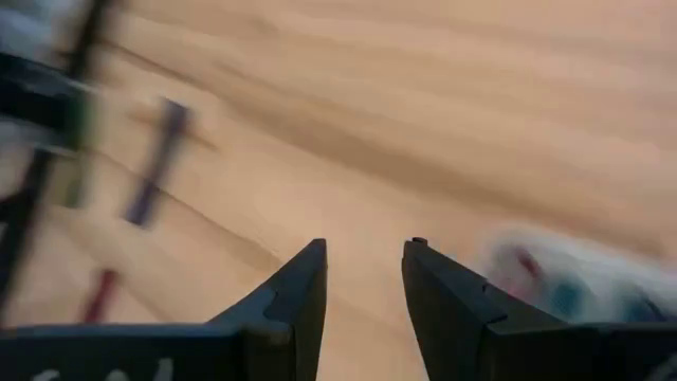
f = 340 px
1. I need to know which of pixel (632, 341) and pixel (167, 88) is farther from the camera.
Pixel (167, 88) is the farther one.
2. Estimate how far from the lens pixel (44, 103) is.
About 20.3 inches from the camera.
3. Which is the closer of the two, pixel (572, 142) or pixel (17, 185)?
Pixel (572, 142), it seems.
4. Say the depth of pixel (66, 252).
Its depth is about 19.8 inches.
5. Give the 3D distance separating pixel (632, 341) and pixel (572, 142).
10.4 inches
